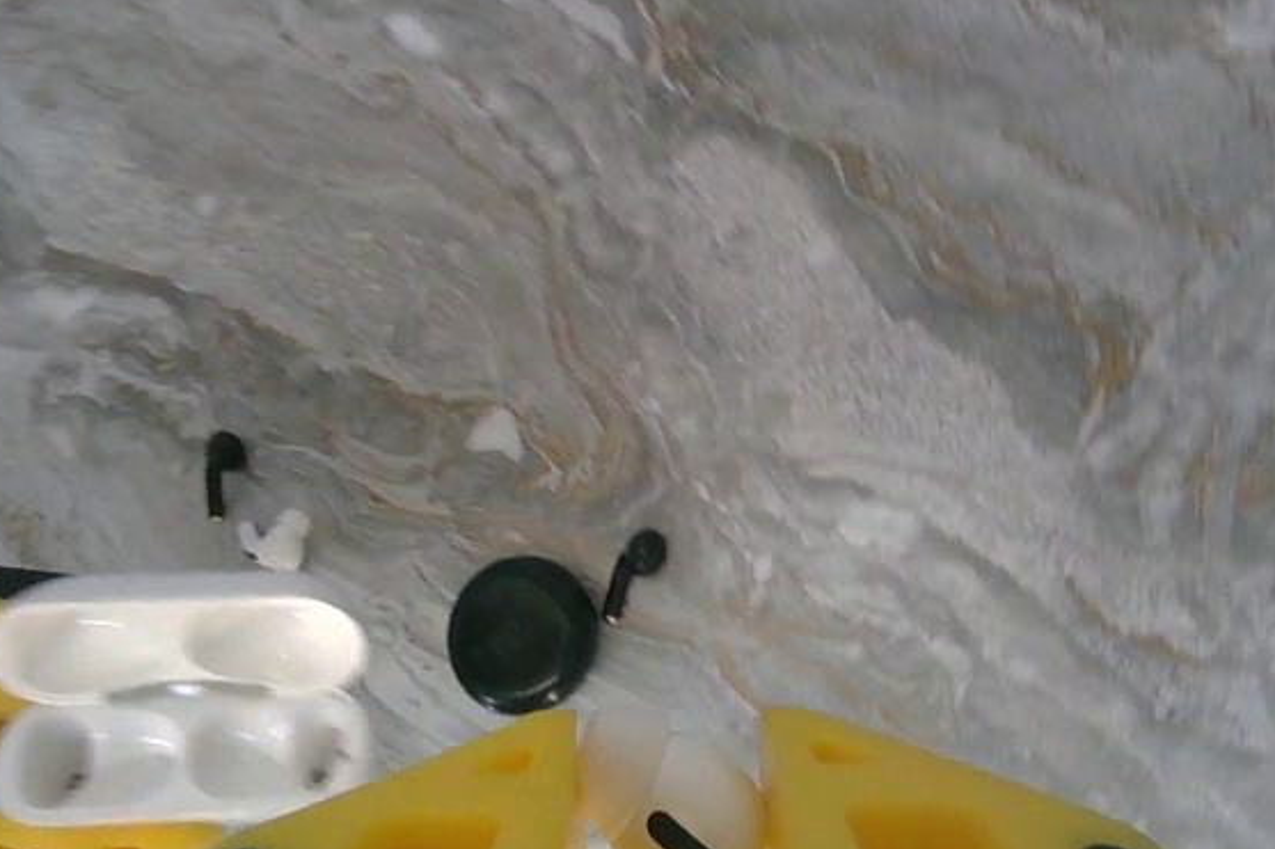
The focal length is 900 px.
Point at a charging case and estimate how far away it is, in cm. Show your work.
Location: (186, 692)
Endpoints: (29, 701), (349, 696)
Apparent size = √((349 − 29)² + (701 − 696)²) = 320 px
True size ≈ 5.4 cm
Distance = focal length × true size / apparent size = 900 × 5.4 / 320 = 15.2 cm
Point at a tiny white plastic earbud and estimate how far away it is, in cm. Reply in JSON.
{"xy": [674, 806], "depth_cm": 8.5}
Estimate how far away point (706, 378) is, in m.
0.297
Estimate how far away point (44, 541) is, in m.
0.359
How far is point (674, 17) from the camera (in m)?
0.333
